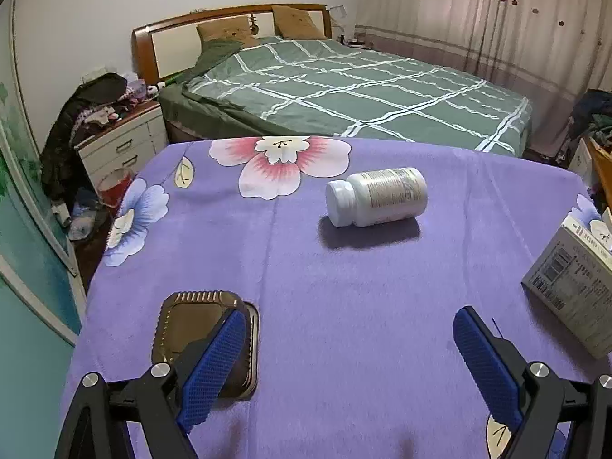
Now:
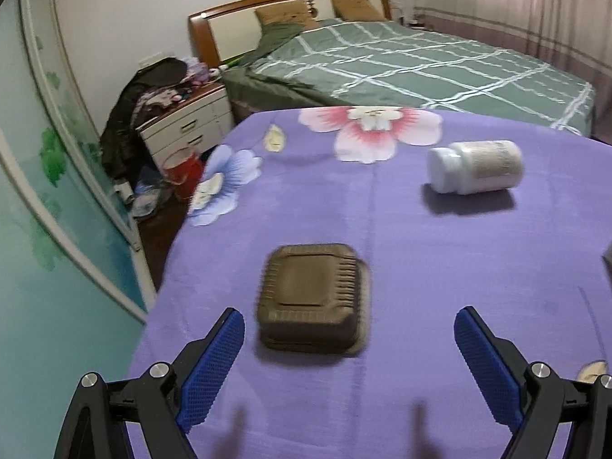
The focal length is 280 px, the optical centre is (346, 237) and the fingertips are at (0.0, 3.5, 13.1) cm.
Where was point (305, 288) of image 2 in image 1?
[192, 337]
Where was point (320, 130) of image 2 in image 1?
[228, 164]
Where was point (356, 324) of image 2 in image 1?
[246, 371]
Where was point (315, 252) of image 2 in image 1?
[203, 300]
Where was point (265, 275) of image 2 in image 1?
[160, 322]
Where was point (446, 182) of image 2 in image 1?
[340, 216]
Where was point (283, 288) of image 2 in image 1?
[173, 336]
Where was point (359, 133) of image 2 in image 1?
[264, 166]
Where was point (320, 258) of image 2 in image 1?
[206, 306]
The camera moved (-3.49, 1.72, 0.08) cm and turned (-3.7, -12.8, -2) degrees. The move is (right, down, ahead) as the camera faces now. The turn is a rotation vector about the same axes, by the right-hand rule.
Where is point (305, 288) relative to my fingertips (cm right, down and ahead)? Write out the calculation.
In image 1: (192, 337)
Lens distortion: too large to triangulate
Estimated depth: about 15.5 cm
Right of the camera = (x - centre x) * depth / focal length = (305 - 346) * 15.5 / 280 = -2.3 cm
Down from the camera = (y - centre y) * depth / focal length = (288 - 237) * 15.5 / 280 = 2.8 cm
From the fingertips = (right, down, depth) - fingertips = (-2.3, 2.8, 15.5) - (0.0, 3.5, 13.1) = (-2.3, -0.7, 2.4) cm
Between the fingers? no
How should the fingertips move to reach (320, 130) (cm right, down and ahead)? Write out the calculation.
In image 1: (228, 164)
Lens distortion: too large to triangulate
Estimated depth: about 30.6 cm
Right of the camera: about -2.9 cm
Down from the camera: about -12.4 cm
From the fingertips = (right, down, depth) - fingertips = (-2.9, -12.4, 30.6) - (0.0, 3.5, 13.1) = (-2.9, -15.9, 17.5) cm
Between the fingers? no
